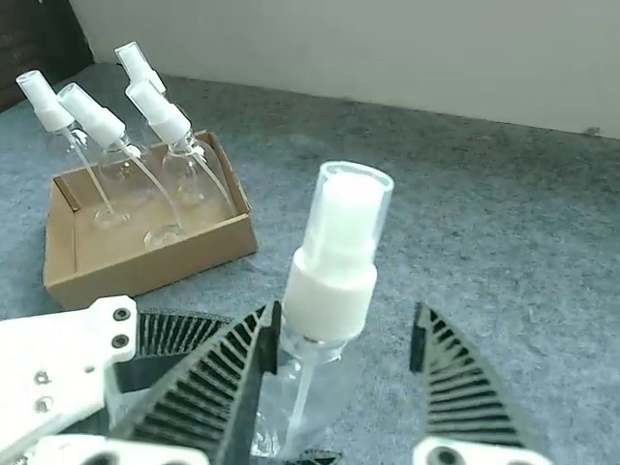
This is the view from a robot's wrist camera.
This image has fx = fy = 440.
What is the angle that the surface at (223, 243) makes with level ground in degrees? 88
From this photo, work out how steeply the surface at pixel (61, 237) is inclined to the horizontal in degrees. 88
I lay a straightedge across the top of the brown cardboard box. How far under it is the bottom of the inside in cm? 4.2
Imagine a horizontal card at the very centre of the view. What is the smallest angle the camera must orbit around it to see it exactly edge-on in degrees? 45
